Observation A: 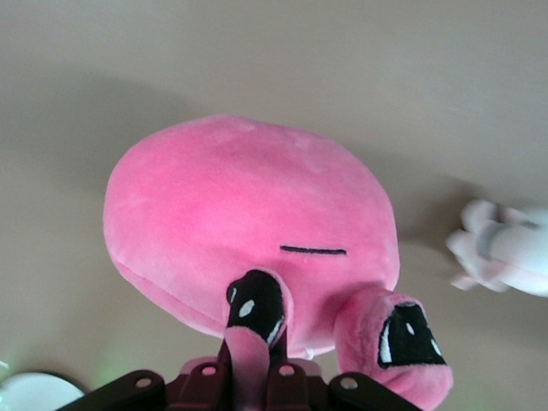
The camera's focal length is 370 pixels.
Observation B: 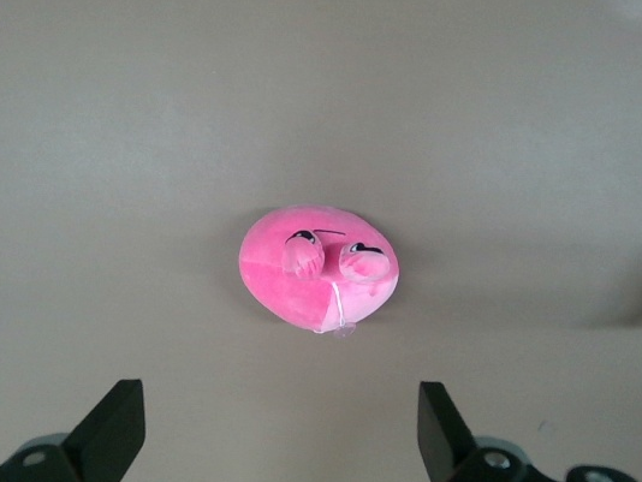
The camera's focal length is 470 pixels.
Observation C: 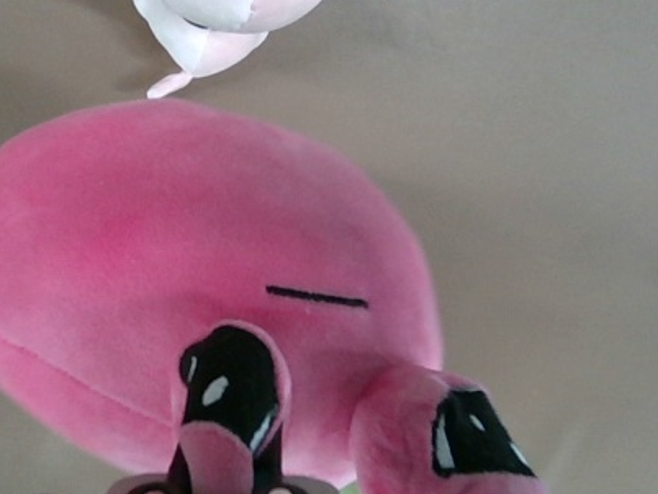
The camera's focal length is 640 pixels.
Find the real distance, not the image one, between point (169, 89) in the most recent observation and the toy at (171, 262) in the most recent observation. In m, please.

0.280 meters

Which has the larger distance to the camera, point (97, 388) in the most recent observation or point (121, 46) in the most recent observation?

Point (121, 46) in the most recent observation sits farther back.

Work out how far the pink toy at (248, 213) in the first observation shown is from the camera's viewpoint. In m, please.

It's about 0.175 meters away.

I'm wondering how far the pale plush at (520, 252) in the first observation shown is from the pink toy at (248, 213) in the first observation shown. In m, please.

Just about 0.418 meters.

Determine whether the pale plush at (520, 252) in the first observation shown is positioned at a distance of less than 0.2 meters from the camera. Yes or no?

no

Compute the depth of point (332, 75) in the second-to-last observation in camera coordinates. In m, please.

About 0.614 meters.

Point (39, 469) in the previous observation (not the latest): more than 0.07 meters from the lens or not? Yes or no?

yes

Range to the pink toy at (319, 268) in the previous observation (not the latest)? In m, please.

Close to 0.472 meters.

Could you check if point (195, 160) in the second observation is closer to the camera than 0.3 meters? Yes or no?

no

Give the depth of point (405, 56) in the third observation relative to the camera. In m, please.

Close to 0.509 meters.

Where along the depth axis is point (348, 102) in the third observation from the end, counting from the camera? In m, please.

About 0.499 meters.

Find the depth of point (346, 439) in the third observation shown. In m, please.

It's 0.187 meters away.

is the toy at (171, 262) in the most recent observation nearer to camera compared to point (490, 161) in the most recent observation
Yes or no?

yes

